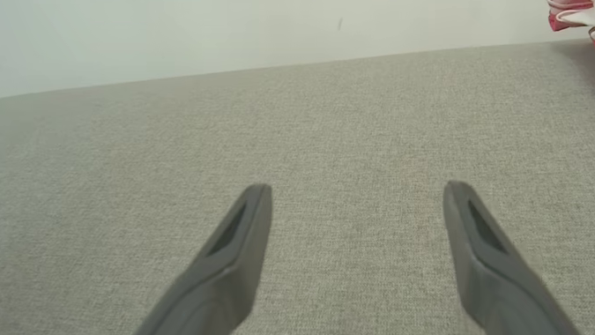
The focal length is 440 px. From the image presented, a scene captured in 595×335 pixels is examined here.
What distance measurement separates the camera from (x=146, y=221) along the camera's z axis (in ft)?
0.907

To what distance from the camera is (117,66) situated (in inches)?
28.94

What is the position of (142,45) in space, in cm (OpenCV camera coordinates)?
(-23.3, -18.4, 70.5)

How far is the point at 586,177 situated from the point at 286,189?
0.173 m

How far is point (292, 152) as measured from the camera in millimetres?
300

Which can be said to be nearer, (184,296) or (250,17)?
(184,296)

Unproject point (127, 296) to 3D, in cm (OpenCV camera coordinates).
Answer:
(-8.6, 6.6, 23.1)

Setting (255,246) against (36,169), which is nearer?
(255,246)

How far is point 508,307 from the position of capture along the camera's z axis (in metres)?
0.070

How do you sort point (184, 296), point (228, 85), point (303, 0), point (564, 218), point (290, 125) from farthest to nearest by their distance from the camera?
1. point (303, 0)
2. point (228, 85)
3. point (290, 125)
4. point (564, 218)
5. point (184, 296)

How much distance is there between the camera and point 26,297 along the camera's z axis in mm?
253

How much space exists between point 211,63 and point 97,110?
0.837 feet

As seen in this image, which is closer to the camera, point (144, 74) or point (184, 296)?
point (184, 296)

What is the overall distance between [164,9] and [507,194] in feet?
1.942

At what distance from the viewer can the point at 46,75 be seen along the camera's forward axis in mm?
774

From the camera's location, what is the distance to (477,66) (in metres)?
0.368

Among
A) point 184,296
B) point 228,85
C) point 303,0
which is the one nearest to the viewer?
point 184,296

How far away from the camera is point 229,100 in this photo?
0.410 m

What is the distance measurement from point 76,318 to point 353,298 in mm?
141

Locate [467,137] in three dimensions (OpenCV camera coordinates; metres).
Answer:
(0.110, -0.020, 0.268)

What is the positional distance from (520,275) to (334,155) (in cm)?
21.3

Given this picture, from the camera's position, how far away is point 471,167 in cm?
24.2

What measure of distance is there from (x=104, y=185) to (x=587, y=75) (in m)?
0.368
